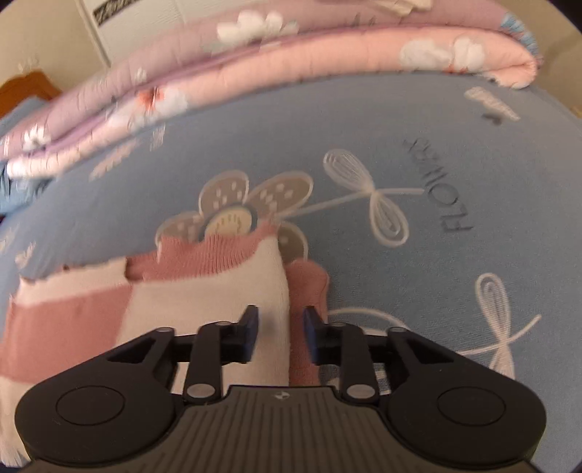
(1) Is the point at (453, 222) at a shallower depth than the point at (393, 333)?
(A) No
(B) Yes
Solution: A
(2) How far back from the lens is the point at (457, 349)?
(A) 4 centimetres
(B) 14 centimetres
(C) 2 centimetres
(D) 7 centimetres
Solution: B
(3) What's the distance to the point at (313, 47) from the camera position?
(A) 71 centimetres
(B) 42 centimetres
Solution: B
